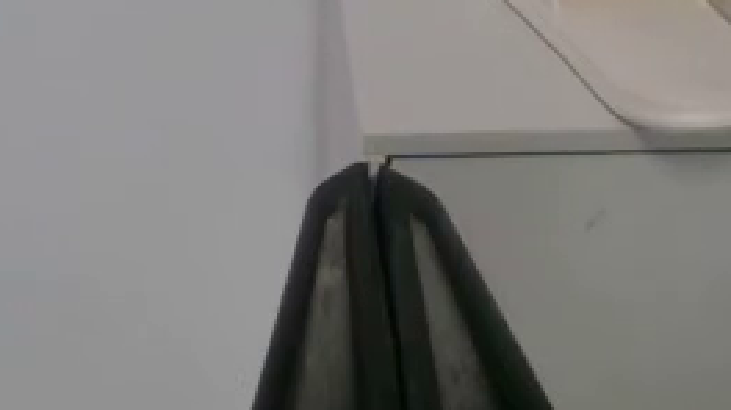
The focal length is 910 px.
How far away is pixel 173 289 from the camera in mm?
723

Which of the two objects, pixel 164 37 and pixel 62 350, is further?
pixel 62 350

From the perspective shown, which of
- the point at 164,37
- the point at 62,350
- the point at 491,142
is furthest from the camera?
the point at 62,350

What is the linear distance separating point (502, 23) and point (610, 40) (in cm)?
6.0

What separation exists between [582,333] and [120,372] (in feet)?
1.591

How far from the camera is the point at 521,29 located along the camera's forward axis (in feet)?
1.313

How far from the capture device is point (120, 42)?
602 mm

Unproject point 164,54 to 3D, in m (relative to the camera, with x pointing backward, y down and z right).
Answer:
(-0.611, -0.104, -0.139)

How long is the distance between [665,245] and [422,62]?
12.8 centimetres

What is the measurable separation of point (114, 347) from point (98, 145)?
0.199m

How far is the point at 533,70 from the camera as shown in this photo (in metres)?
0.370

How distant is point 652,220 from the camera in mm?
376

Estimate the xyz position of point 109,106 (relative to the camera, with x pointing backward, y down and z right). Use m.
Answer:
(-0.626, -0.070, -0.182)

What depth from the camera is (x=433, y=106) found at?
343mm

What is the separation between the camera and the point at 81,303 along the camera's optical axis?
72.0 cm

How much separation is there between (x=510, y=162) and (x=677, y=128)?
6.0 centimetres

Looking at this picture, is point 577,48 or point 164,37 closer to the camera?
point 577,48

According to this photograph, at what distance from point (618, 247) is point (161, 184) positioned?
1.261 feet

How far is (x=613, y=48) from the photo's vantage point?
35.3 centimetres

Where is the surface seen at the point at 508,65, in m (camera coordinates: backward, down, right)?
(-0.373, -0.057, 0.057)

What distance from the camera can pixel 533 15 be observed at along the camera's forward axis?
0.387 metres

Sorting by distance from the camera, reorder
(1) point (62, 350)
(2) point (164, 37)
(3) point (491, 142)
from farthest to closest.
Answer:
1. (1) point (62, 350)
2. (2) point (164, 37)
3. (3) point (491, 142)
